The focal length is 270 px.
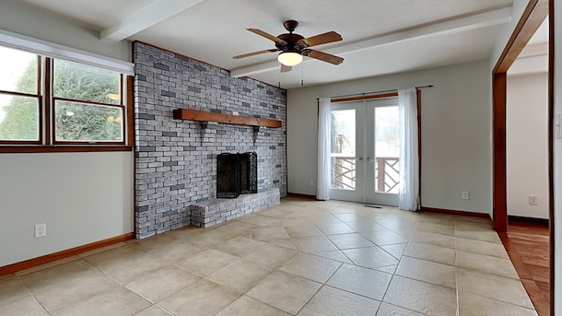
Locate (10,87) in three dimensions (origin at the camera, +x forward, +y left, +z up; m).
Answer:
(2.57, 2.50, 0.65)

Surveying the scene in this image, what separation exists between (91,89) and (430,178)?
5043 millimetres

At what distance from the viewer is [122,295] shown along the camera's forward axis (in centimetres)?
210

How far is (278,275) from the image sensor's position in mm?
2408

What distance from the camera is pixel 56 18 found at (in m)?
2.80

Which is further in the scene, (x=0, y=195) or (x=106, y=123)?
(x=106, y=123)

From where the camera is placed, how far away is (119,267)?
259 centimetres

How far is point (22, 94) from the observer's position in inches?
104

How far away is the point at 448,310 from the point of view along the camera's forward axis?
1.85 m

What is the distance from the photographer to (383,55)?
12.8 ft

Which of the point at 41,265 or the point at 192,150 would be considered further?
the point at 192,150

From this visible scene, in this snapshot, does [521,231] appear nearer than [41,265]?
No

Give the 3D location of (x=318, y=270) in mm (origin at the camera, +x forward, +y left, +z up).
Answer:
(2492, -342, -1025)

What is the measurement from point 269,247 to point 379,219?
196 cm

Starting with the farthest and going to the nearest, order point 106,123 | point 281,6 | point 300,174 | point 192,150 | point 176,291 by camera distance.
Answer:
point 300,174 → point 192,150 → point 106,123 → point 281,6 → point 176,291

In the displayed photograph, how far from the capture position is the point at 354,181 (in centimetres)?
545

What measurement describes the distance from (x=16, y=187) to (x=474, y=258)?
4406 mm

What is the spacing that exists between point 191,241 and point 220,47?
2.49 m

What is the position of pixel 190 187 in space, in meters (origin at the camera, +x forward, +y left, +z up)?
(4.05, 1.33, -0.43)

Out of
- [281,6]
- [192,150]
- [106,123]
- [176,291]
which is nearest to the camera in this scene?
[176,291]

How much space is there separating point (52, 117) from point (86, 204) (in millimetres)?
957

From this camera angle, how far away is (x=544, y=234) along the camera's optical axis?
11.3 ft

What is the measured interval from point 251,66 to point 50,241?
134 inches
